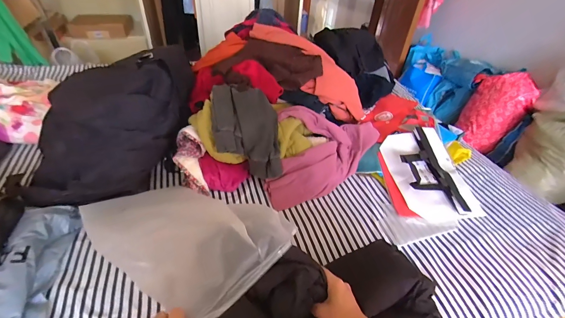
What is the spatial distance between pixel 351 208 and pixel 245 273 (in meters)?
0.468

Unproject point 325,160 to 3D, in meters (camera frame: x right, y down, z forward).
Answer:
(0.137, 0.004, 0.905)

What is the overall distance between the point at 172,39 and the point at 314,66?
1.472 m

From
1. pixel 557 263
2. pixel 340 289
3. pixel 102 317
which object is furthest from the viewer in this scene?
pixel 557 263

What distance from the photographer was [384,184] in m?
0.932

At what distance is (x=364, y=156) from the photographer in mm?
1022

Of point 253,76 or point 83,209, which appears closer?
point 83,209

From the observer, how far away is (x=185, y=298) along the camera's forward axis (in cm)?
50.4

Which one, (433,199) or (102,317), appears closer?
(102,317)

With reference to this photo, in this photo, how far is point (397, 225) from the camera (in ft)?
2.676

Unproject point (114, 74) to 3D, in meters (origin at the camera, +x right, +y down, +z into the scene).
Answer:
(-0.481, -0.241, 0.816)

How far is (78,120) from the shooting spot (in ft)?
2.509

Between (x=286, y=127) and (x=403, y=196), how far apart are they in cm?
41.9

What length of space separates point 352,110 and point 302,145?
1.262ft

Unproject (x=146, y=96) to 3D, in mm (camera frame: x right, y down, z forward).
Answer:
(-384, -176, 803)

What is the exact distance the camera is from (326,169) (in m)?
0.903

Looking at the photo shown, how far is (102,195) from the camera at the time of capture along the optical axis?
31.66 inches

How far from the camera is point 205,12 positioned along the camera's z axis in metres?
1.887

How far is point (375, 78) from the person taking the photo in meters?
1.275

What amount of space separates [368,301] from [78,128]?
82.3 cm

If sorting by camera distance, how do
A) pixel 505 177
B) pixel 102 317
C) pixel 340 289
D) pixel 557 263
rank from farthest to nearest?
pixel 505 177
pixel 557 263
pixel 102 317
pixel 340 289

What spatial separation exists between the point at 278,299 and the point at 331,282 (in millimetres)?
107

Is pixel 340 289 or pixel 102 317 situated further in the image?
pixel 102 317
